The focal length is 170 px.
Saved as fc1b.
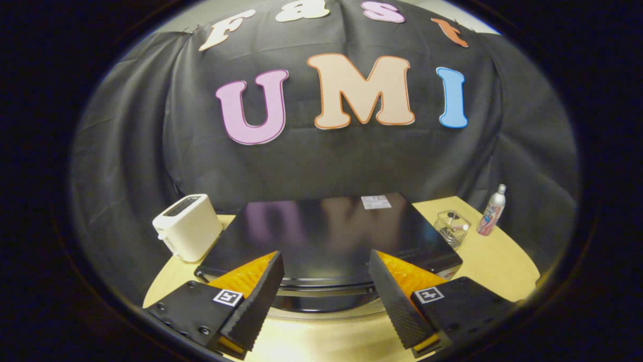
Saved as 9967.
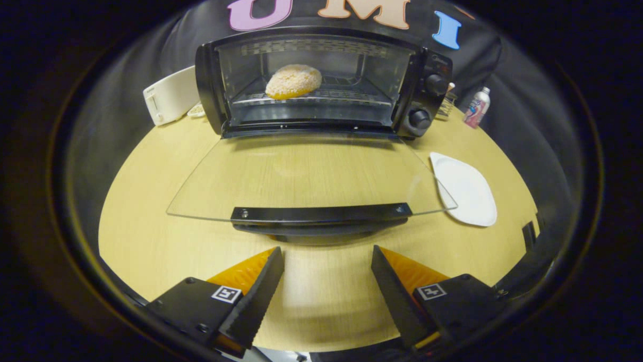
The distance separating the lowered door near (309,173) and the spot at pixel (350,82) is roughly 27.9cm.
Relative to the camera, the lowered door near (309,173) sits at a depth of 22.3cm.
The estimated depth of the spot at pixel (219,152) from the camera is 23.9cm.
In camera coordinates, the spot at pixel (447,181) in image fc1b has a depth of 59.4cm.
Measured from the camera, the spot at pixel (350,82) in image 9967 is 33.3cm away.
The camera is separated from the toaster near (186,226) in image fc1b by 34.5cm.
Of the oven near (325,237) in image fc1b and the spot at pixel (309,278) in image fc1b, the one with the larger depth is the oven near (325,237) in image fc1b.
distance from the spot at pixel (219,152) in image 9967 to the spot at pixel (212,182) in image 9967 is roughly 6.9cm
